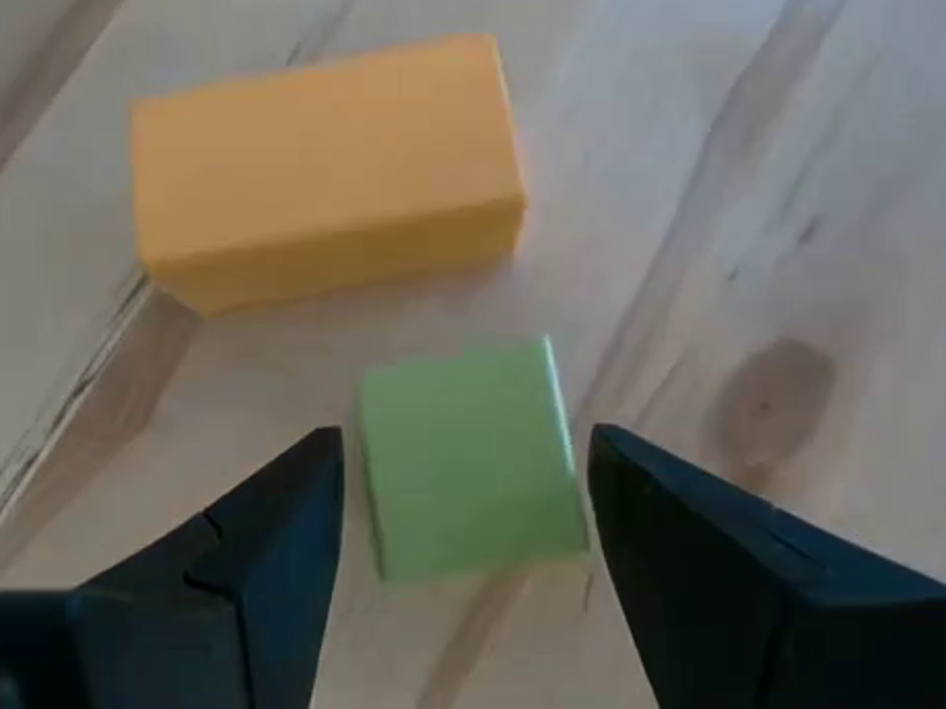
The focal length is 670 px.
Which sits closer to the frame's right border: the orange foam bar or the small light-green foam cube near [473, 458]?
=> the small light-green foam cube
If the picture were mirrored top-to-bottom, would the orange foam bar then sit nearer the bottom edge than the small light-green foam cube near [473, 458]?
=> yes
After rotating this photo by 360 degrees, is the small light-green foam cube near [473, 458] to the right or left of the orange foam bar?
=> right
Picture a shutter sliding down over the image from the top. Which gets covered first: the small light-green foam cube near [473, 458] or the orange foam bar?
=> the orange foam bar
